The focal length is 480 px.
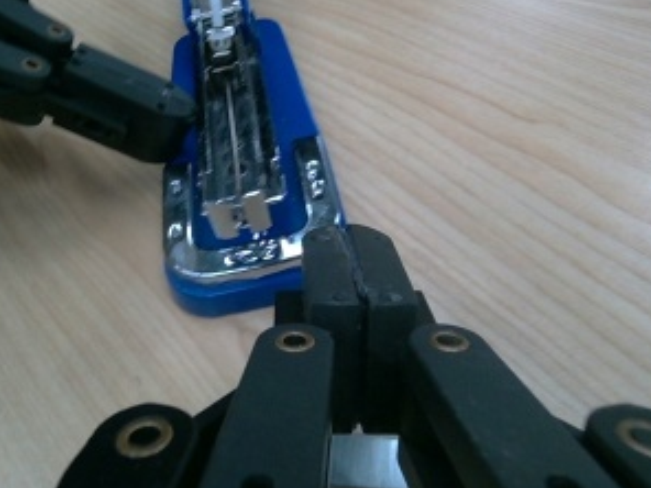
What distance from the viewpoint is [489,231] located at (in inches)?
6.08

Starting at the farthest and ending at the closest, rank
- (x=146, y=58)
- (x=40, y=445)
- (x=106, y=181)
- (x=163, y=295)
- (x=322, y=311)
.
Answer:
(x=146, y=58) → (x=106, y=181) → (x=163, y=295) → (x=40, y=445) → (x=322, y=311)

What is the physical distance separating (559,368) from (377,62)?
14.0cm

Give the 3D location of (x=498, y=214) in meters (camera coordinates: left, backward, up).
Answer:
(-0.056, -0.158, 0.010)

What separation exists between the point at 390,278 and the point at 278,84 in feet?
0.407

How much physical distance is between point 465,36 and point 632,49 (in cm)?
6.6

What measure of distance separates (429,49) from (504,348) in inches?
5.30

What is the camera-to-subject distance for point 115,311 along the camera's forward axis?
0.147m

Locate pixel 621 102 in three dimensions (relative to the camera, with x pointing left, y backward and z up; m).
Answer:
(-0.110, -0.182, 0.053)

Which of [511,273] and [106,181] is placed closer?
[511,273]

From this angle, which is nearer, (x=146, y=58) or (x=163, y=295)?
(x=163, y=295)

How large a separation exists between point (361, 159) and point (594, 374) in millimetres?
99

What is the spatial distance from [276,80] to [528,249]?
0.362 feet

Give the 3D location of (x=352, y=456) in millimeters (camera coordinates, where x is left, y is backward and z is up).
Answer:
(-5, -94, -41)

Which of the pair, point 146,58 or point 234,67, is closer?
point 234,67

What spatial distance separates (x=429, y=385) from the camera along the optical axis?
6.3 centimetres

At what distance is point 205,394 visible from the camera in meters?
0.131

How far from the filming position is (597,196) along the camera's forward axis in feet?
0.522

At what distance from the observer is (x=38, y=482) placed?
12.1cm

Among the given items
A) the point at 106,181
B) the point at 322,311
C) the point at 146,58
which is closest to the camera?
the point at 322,311

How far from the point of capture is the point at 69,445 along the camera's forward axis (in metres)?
0.126

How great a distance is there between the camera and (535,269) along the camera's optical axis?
0.480 feet

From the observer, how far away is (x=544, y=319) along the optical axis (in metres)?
0.137
